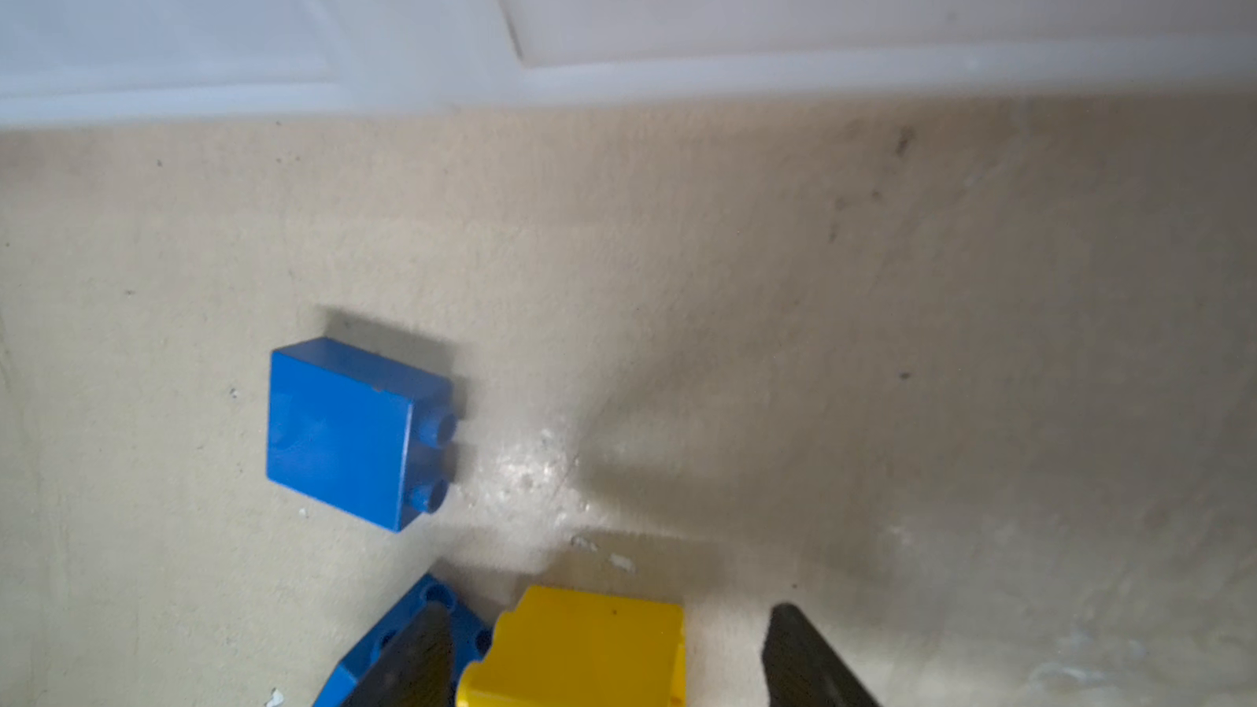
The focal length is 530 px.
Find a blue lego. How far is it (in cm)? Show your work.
Pixel: (362, 413)
Edges: (270, 404), (445, 463)
Size in the image = √((445 - 270)² + (463 - 404)²) = 185 px
Actual size ≈ 4.3 cm
Distance = focal length × actual size / size in the image = 530 × 4.3 / 185 = 12.3 cm
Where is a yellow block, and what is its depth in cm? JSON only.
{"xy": [572, 698], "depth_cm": 10.1}
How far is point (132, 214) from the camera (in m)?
0.149
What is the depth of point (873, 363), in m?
0.103
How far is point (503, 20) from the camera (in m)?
0.069
